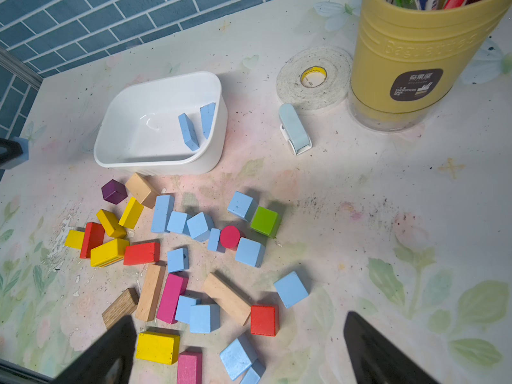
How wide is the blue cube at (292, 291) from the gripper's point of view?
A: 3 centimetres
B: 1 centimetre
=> A
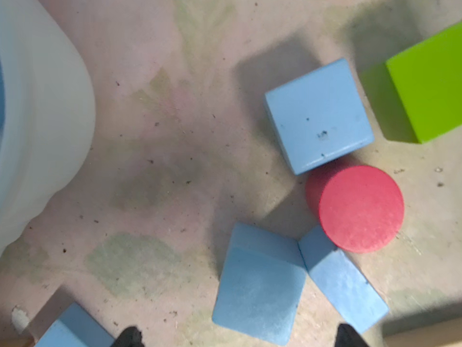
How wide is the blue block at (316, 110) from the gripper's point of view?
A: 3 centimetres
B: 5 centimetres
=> A
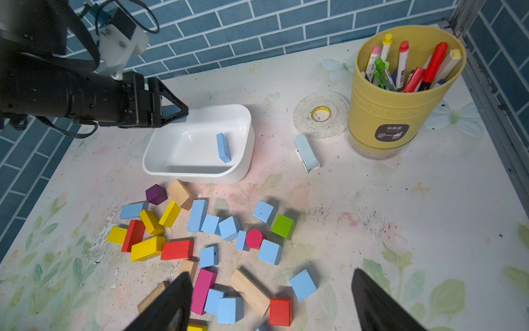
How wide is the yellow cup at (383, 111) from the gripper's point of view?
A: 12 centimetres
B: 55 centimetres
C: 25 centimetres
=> A
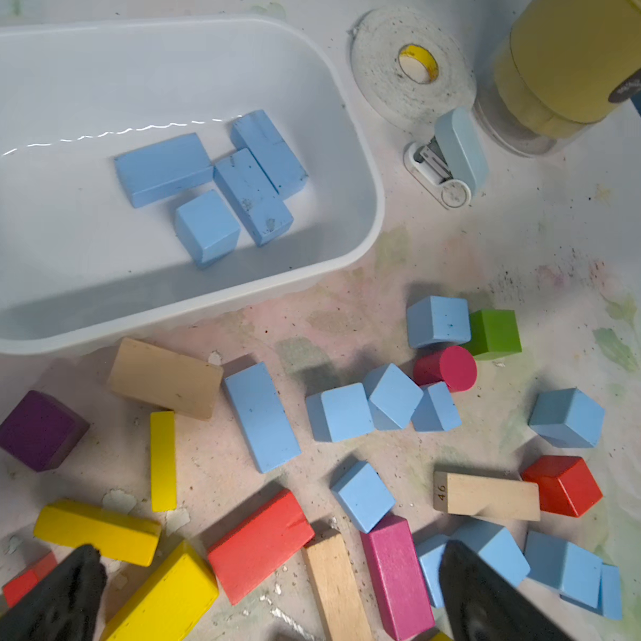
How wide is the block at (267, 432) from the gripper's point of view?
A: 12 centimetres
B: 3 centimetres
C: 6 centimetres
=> B
